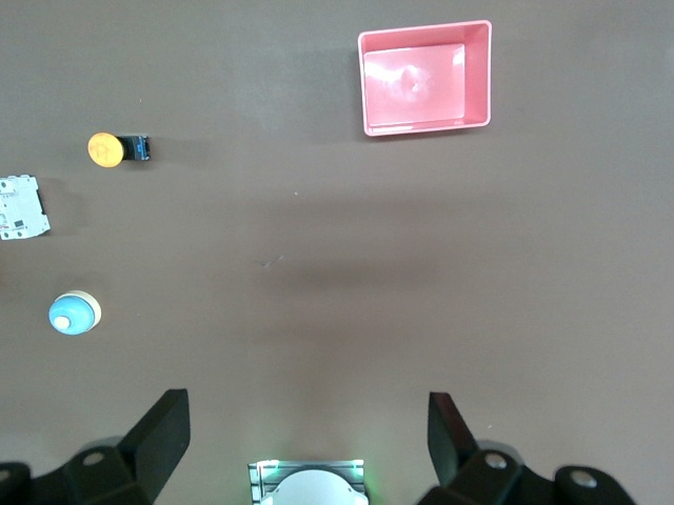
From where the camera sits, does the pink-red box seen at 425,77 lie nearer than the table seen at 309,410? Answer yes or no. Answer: Yes
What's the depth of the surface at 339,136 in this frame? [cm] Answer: 53.4cm from the camera.
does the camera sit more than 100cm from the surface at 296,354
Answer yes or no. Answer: No
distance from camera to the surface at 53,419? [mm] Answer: 655mm, roughly.
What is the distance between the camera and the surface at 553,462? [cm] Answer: Roughly 68.3cm from the viewpoint.
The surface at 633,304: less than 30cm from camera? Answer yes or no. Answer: No
